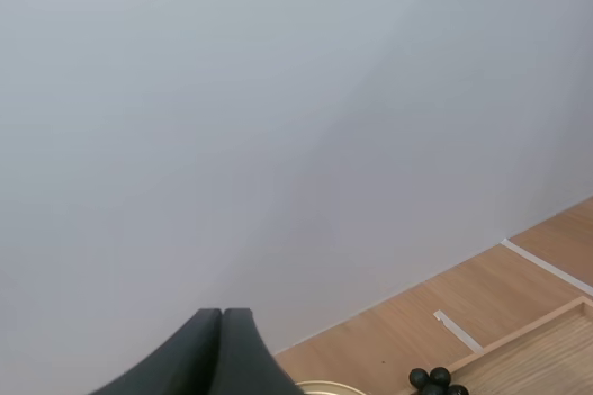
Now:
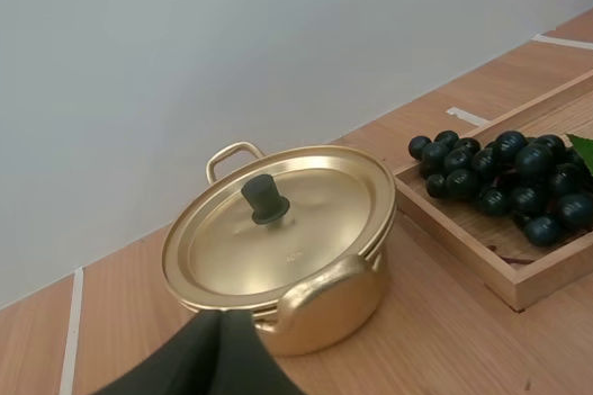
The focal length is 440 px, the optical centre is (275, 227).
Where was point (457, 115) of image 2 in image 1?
[443, 322]
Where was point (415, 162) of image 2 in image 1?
[414, 389]
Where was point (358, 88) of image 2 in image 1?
[360, 285]
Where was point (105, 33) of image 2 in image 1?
[158, 258]
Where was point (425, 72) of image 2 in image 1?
[416, 270]
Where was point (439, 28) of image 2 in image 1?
[429, 239]
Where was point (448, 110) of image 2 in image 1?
[435, 313]
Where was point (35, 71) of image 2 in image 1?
[94, 288]
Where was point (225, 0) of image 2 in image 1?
[261, 230]
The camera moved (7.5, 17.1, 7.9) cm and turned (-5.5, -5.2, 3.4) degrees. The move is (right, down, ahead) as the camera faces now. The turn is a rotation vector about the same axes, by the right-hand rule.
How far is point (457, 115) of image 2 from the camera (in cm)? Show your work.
Match in image 1: (443, 322)
Lens distortion: small
Corrected for the turn = (443, 322) rotated by (5.5, 5.2, -3.4) degrees = (492, 270)
Parallax in y = 270 - 115 = 155 px
Pixels from centre = 270 - 227 = 43 px
Depth = (focal length · move down - pixels from centre · move ahead) / parallax = (440 · 17.1 - 43 · 7.9) / 155 = (7524 - 339.7) / 155 = 7184.3 / 155 = 46.4 cm
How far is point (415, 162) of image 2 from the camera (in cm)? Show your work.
Match in image 1: (414, 389)
Lens distortion: small
Corrected for the turn = (414, 389) rotated by (5.5, 5.2, -3.4) degrees = (463, 338)
Parallax in y = 338 - 162 = 176 px
Pixels from centre = 338 - 227 = 111 px
Depth = (focal length · move down - pixels from centre · move ahead) / parallax = (440 · 17.1 - 111 · 7.9) / 176 = (7524 - 876.9) / 176 = 6647.1 / 176 = 37.8 cm
